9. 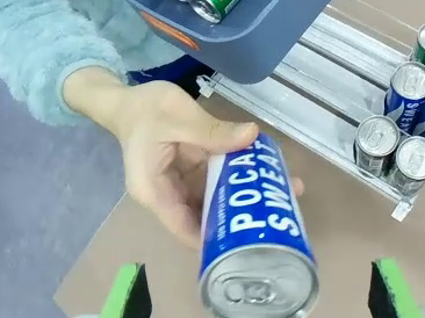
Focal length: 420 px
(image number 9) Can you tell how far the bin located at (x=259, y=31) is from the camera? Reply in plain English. Somewhere near 362 mm.
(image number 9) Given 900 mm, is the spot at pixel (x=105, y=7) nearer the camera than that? yes
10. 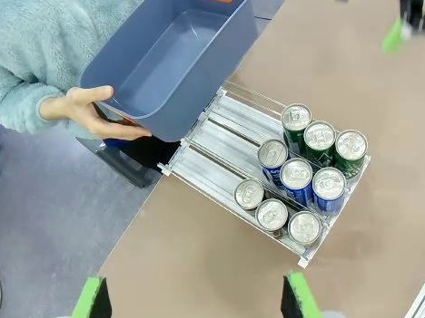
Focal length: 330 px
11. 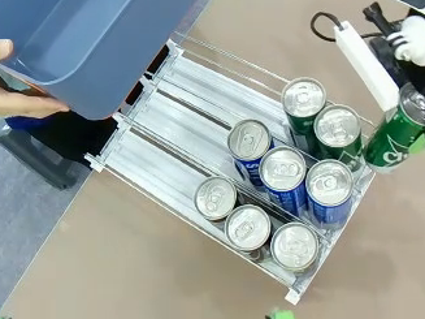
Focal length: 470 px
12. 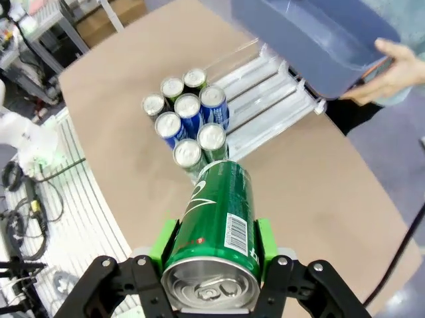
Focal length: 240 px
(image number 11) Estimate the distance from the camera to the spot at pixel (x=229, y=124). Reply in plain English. It's 695 mm away.
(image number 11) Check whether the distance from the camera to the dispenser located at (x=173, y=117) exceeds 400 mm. yes
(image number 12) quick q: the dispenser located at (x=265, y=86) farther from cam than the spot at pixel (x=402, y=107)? no
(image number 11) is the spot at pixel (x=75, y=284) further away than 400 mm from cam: yes
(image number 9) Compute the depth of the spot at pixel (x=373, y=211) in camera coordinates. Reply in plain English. That's 559 mm.
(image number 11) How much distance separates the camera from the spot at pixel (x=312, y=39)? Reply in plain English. Close to 709 mm.
